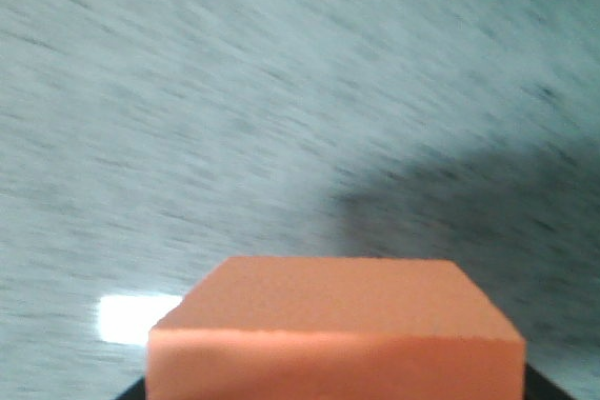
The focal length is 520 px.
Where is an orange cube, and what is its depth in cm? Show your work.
Location: (335, 372)
Endpoints: (145, 374), (523, 374)
Apparent size = 523 - 145 = 378 px
Actual size ≈ 5.6 cm
Depth = focal length * actual size / apparent size = 520 * 5.6 / 378 = 7.7 cm
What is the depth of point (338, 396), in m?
0.076
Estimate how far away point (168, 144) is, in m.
0.183
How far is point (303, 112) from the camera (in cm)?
17.5
